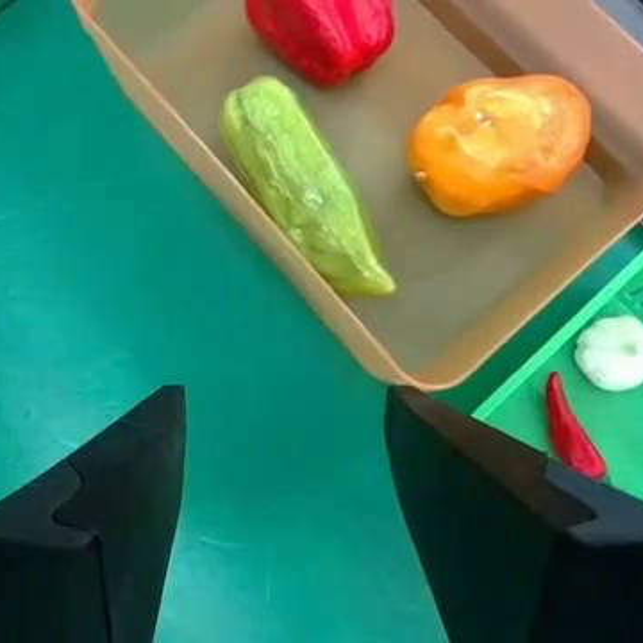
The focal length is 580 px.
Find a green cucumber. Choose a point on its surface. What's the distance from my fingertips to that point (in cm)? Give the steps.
Where the fingertips would meet: pixel (301, 416), depth ≈ 10.9 cm
Green cucumber: pixel (300, 179), depth ≈ 26.6 cm
Forward = object depth - fingertip depth = 26.6 - 10.9 = 15.7 cm
Right of the fingertips ≈ 1.5 cm
Down from the fingertips ≈ -8.2 cm
Straight-line distance = √(forward² + right² + down²) = √(15.7² + 1.5² + (-8.2)²) = 17.8 cm
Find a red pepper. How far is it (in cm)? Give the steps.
Pixel: (324, 33)
Opposite edges: (265, 43), (390, 43)
Apparent size = 390 - 265 = 125 px
True size ≈ 6.6 cm
Distance from the camera = focal length · true size / apparent size = 580 · 6.6 / 125 = 30.6 cm
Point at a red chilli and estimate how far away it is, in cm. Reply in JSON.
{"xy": [570, 429], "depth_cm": 27.3}
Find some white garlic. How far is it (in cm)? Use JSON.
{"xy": [617, 350], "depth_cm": 27.2}
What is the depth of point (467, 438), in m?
0.084
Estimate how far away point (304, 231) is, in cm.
26.6
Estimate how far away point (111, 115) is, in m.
0.326
